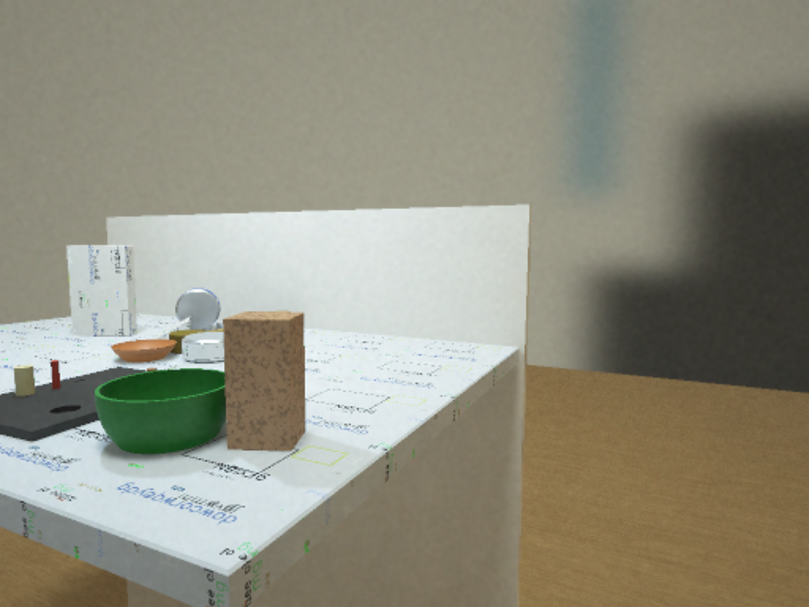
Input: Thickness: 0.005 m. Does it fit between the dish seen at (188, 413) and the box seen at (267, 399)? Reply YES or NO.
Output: YES
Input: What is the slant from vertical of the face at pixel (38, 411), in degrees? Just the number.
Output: 90
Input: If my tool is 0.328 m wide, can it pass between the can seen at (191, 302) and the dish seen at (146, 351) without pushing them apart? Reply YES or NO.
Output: NO
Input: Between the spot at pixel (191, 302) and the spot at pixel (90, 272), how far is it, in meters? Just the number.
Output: 0.185
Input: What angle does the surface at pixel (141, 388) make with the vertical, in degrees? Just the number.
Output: 6
